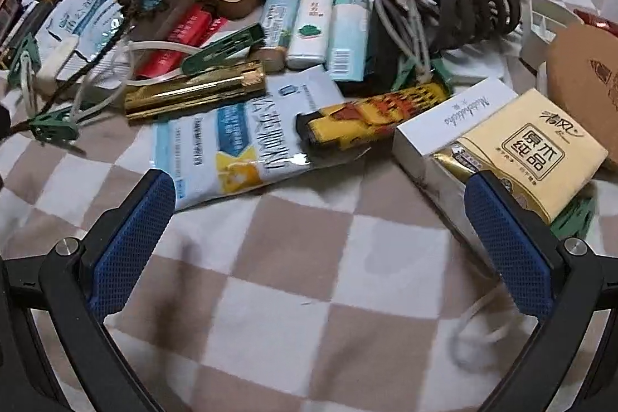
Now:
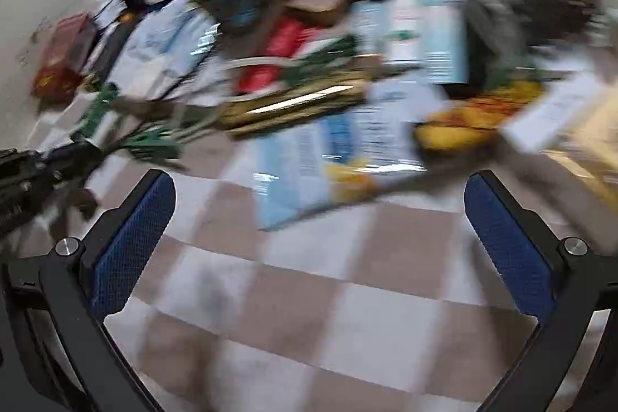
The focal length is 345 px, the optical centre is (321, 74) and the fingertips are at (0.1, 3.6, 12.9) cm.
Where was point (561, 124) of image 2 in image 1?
[460, 129]
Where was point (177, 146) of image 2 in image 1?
[77, 128]
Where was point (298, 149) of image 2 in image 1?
[191, 137]
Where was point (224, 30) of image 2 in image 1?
[130, 13]
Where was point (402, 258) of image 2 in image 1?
[290, 256]
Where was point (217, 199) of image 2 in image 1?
[109, 183]
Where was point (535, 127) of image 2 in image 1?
[432, 130]
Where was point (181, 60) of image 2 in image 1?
[91, 41]
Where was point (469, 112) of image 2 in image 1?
[365, 111]
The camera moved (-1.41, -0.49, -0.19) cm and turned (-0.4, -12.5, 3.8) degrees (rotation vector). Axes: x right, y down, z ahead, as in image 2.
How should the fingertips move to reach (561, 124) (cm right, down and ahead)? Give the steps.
In image 1: (460, 129)
Lens distortion: too large to triangulate
Estimated depth ≈ 12.2 cm
Right of the camera ≈ 10.5 cm
Down from the camera ≈ 2.2 cm
From the fingertips = (right, down, depth) - fingertips = (10.5, 2.2, 12.2) - (0.1, 3.6, 12.9) = (10.4, -1.4, -0.7) cm
Is that point where the fingertips would close? no
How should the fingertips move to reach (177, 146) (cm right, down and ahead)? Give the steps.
In image 1: (77, 128)
Lens distortion: too large to triangulate
Estimated depth ≈ 17.8 cm
Right of the camera ≈ -8.0 cm
Down from the camera ≈ 4.0 cm
From the fingertips = (right, down, depth) - fingertips = (-8.0, 4.0, 17.8) - (0.1, 3.6, 12.9) = (-8.1, 0.4, 4.9) cm
Is that point where the fingertips would close? no
